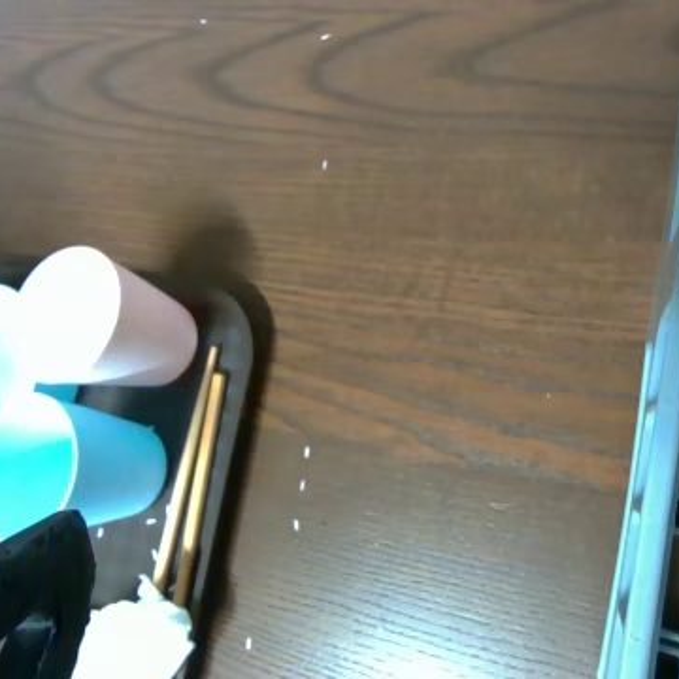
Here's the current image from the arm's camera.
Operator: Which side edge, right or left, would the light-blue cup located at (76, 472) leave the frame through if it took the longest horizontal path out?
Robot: right
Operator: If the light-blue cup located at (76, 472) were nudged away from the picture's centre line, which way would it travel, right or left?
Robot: left
